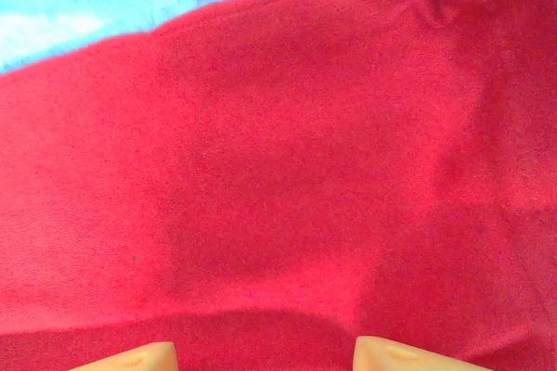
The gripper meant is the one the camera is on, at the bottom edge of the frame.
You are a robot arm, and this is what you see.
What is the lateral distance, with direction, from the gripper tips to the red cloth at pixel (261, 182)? Left by 0.1 cm.
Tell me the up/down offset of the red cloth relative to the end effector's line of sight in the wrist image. Up by 3.8 cm.
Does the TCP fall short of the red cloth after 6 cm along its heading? No.
